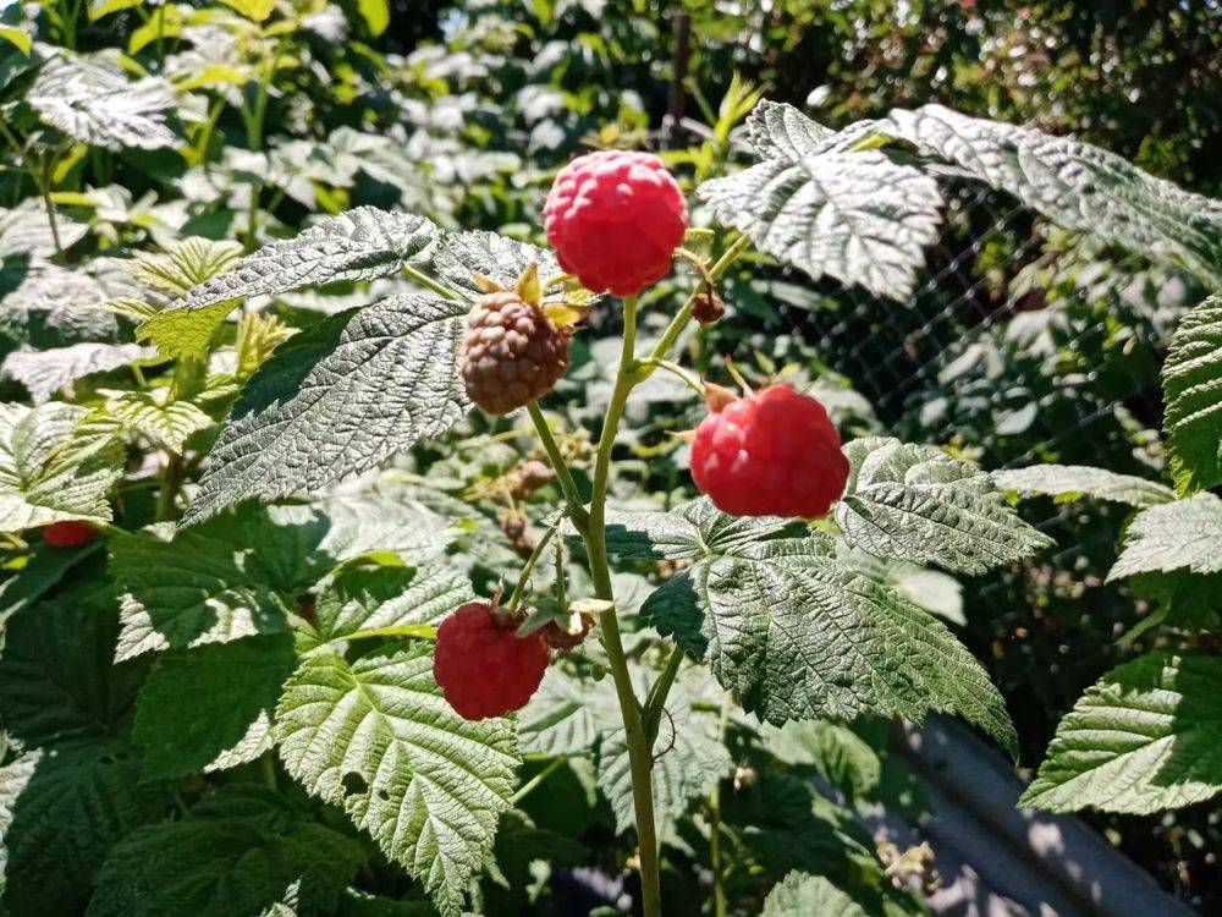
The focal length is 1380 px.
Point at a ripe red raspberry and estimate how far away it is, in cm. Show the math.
Location: (770, 456)
Edges: (692, 446), (847, 465)
Size in pixels = sqrt((847 - 692)**2 + (465 - 446)**2) = 156 px
Physical size ~ 2.0 cm
Distance from the camera = focal length * physical size / size in pixels = 1380 * 2.0 / 156 = 17.7 cm
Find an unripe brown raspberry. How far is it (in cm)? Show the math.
Location: (511, 352)
Edges: (506, 413), (515, 292)
Size in pixels = sqrt((515 - 506)**2 + (413 - 292)**2) = 121 px
Physical size ~ 1.5 cm
Distance from the camera = focal length * physical size / size in pixels = 1380 * 1.5 / 121 = 17.1 cm
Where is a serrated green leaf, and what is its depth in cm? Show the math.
Location: (821, 641)
Edges: (653, 593), (1001, 699)
Size in pixels = sqrt((1001 - 653)**2 + (699 - 593)**2) = 364 px
Physical size ~ 5.4 cm
Distance from the camera = focal length * physical size / size in pixels = 1380 * 5.4 / 364 = 20.5 cm
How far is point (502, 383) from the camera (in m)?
0.17
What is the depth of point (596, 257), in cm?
17.5
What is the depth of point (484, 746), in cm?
23.8
